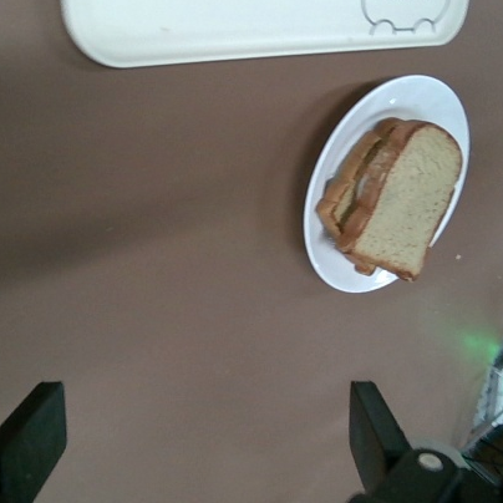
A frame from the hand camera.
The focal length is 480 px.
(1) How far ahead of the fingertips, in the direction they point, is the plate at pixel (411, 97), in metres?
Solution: 0.297m
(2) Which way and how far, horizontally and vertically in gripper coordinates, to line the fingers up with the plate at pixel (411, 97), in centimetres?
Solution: right: 17.0cm and up: 14.1cm
